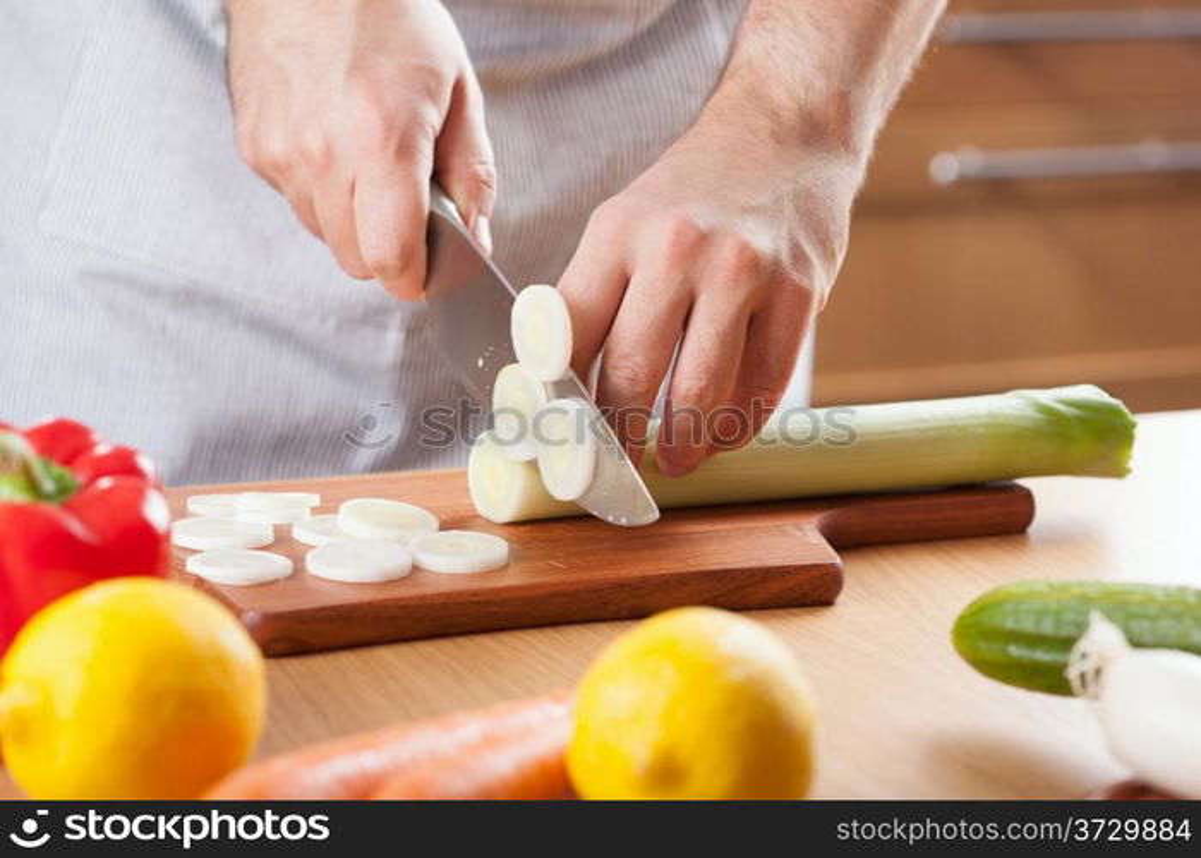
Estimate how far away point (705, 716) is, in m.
0.705
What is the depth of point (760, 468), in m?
1.021
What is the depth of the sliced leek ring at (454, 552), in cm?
92.1
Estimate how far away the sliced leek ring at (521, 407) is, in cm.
97.6
